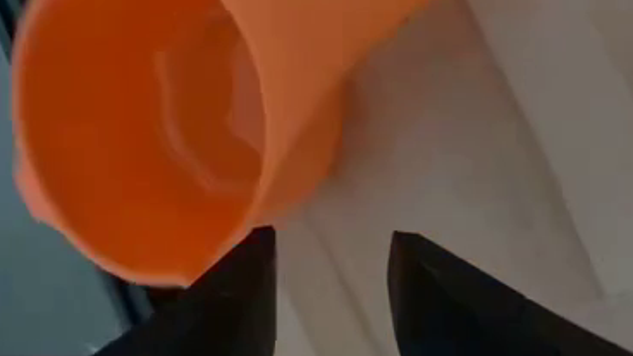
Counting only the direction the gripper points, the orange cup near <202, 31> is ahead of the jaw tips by 69 mm.
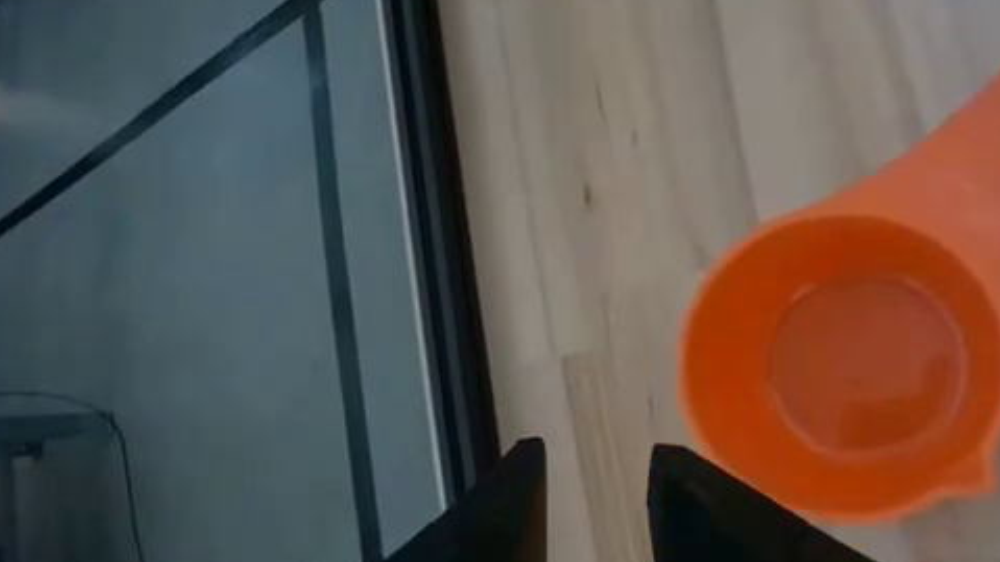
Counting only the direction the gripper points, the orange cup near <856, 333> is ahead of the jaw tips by 116 mm.
